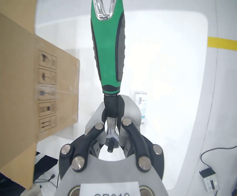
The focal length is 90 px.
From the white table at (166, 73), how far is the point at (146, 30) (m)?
0.150 meters

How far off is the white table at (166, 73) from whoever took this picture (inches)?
10.6 inches

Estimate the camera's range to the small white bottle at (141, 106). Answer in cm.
25.7 centimeters

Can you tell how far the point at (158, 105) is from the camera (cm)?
28.2 centimeters

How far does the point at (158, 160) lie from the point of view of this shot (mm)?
62 millimeters

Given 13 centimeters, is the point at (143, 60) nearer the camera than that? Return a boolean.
false

